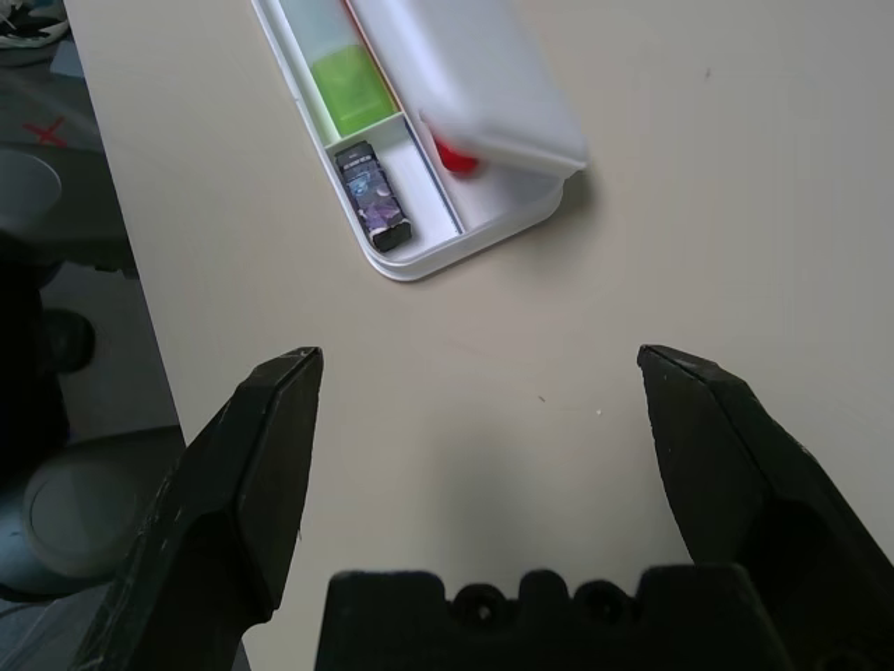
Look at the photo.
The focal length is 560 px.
If I'm looking through this camera, how far away is the block? Roughly is fine.
=> About 0.21 m.
how long the block in real life
Roughly is fine.
=> 0.05 m, roughly.
Is the block's width bigger than 0.039 m?
=> no
